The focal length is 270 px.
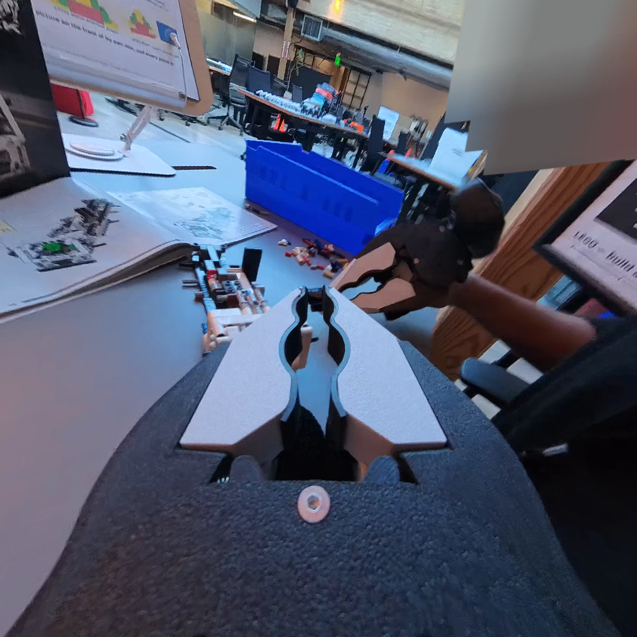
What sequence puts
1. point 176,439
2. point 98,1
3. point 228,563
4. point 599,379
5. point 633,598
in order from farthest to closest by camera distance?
point 98,1, point 599,379, point 633,598, point 176,439, point 228,563

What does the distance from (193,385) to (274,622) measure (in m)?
0.06

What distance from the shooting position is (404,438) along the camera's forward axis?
65 mm

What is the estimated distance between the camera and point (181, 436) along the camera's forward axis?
65 millimetres

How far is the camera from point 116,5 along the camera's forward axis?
0.37 metres

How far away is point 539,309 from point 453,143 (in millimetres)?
4030

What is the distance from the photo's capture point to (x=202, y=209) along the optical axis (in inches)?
17.57

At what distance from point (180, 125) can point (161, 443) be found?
5.40m

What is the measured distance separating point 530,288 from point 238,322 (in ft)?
2.71

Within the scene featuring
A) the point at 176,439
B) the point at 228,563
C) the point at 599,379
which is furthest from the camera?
the point at 599,379

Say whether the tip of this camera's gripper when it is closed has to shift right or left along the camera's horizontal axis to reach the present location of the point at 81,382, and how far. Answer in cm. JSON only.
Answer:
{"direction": "left", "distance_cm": 16.4}

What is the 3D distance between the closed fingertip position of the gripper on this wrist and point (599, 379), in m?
0.26

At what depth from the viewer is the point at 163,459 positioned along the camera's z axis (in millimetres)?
61

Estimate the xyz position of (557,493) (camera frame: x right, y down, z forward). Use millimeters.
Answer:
(180, 132, 202)

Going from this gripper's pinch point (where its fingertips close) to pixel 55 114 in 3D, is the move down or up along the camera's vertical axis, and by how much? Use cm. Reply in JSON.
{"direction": "up", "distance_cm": 21.3}

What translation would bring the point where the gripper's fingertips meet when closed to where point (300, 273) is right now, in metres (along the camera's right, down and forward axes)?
(-0.026, -0.051, 0.241)

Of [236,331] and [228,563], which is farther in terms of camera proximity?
[236,331]

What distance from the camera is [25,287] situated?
22.5cm

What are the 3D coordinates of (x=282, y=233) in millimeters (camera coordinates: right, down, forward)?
(-64, -154, 482)

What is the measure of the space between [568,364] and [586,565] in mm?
172

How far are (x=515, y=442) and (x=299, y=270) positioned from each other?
0.33 metres

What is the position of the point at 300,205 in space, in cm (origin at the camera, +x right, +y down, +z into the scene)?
(-3.3, -21.2, 50.2)

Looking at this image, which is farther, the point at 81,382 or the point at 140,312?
the point at 140,312

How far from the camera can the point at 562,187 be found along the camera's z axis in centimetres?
60.6

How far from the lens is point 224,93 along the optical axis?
444.8cm

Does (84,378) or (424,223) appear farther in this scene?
(424,223)

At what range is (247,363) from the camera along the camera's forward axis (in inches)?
3.42
